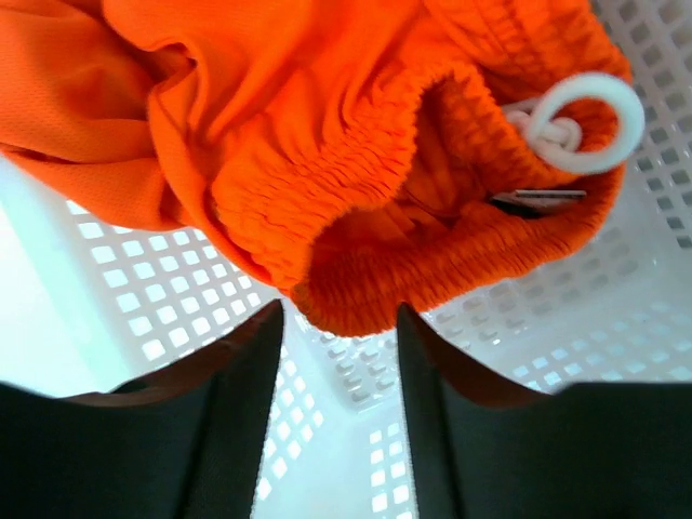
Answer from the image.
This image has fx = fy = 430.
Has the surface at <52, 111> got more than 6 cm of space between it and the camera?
Yes

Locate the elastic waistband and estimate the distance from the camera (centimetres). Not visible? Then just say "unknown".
<357, 270>, 18.7 cm

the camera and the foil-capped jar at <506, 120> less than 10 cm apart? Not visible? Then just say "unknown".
unknown

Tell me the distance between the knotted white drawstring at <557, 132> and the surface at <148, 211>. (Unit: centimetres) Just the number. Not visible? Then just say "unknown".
15.8

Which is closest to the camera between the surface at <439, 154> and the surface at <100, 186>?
surface at <100, 186>

